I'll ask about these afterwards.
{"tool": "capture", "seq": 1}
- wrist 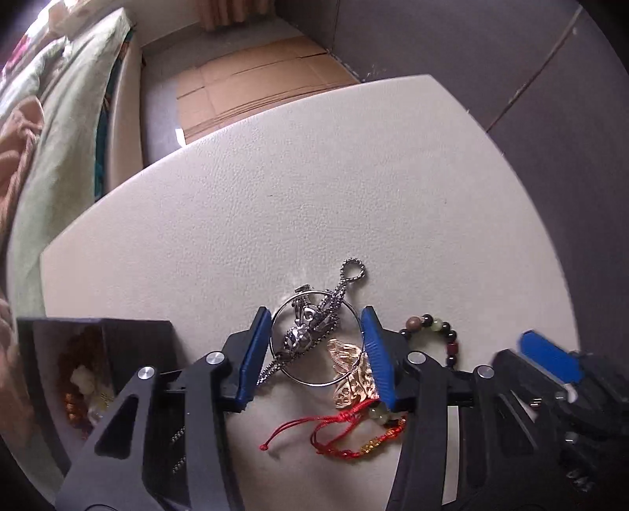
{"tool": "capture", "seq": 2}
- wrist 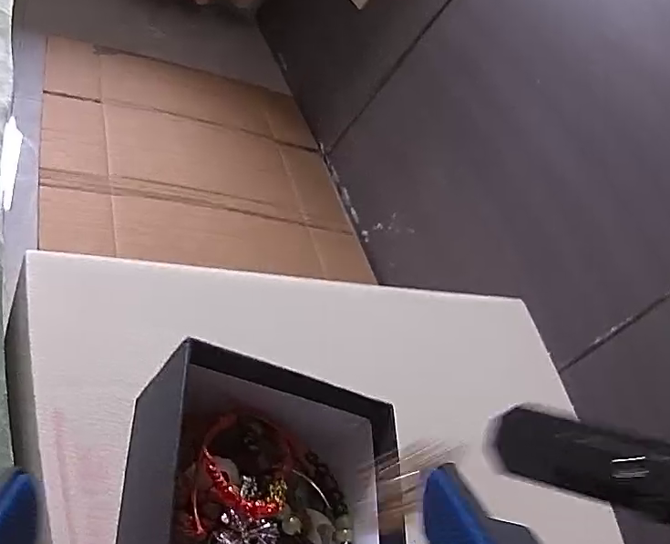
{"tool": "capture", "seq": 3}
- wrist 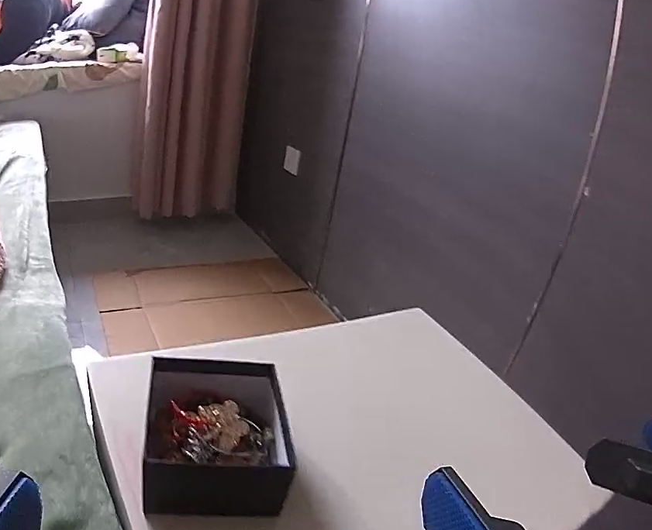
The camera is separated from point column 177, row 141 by 1700 millimetres.
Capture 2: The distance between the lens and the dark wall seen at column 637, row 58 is 783 millimetres.
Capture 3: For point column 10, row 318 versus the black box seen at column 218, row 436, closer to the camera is the black box seen at column 218, row 436.
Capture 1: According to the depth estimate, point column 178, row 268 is 126 millimetres from the camera.
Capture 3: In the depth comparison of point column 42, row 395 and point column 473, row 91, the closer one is point column 42, row 395.
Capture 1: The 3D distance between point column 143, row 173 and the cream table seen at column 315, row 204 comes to 132 millimetres.
